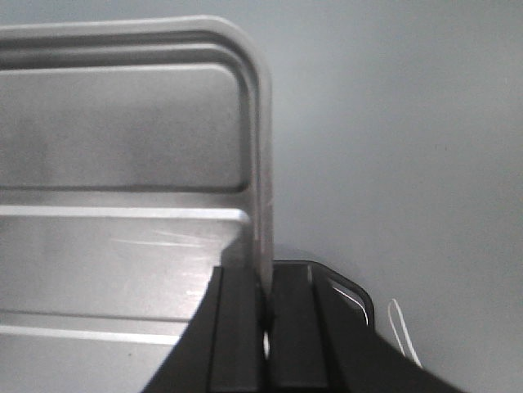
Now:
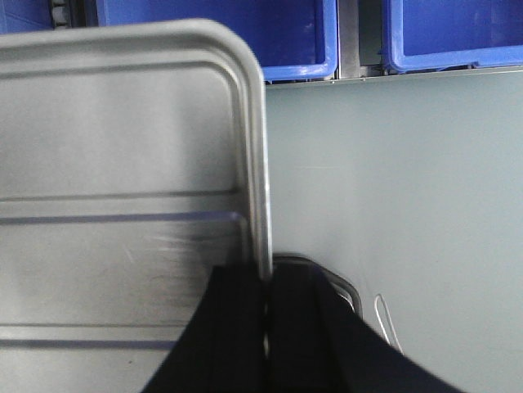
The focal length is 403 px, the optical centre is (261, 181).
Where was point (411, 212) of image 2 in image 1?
[425, 214]
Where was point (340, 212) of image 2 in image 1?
[353, 213]
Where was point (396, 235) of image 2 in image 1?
[410, 237]
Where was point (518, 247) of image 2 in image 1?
out of view
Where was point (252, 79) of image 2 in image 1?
moved
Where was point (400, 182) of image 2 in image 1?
[414, 184]
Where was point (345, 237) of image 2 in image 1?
[358, 238]
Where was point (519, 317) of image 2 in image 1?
out of view
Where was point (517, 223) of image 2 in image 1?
out of view
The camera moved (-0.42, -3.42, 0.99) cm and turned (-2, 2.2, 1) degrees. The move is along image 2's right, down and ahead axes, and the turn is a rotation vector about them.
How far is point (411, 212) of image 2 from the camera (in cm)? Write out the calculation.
In image 1: (425, 214)
Lens distortion: small
Corrected for the turn = (425, 214) rotated by (2, -2.2, -1) degrees = (407, 197)
Shift in y = 197 - 212 = -15 px
Pixels from centre = 197 - 181 = 16 px
Depth = (focal length * move down - pixels from centre * move ahead) / shift = (403 * (-3.42) - 16 * 0.99) / (-15) = (-1378.26 - 15.84) / (-15) = -1394.1 / (-15) = 92.9 cm
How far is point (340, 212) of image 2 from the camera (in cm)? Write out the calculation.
In image 1: (353, 213)
Lens distortion: small
Corrected for the turn = (353, 213) rotated by (2, -2.2, -1) degrees = (337, 197)
Shift in y = 197 - 212 = -15 px
Pixels from centre = 197 - 181 = 16 px
Depth = (focal length * move down - pixels from centre * move ahead) / shift = (403 * (-3.42) - 16 * 0.99) / (-15) = (-1378.26 - 15.84) / (-15) = -1394.1 / (-15) = 92.9 cm
